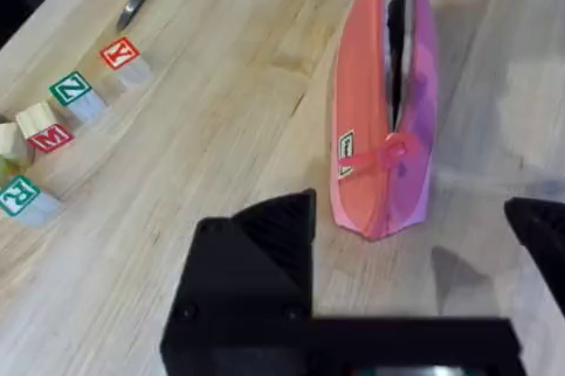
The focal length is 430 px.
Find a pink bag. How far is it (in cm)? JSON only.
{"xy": [385, 70], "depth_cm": 31.2}
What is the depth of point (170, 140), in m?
0.398
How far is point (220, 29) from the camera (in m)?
0.450
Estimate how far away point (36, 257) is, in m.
0.357
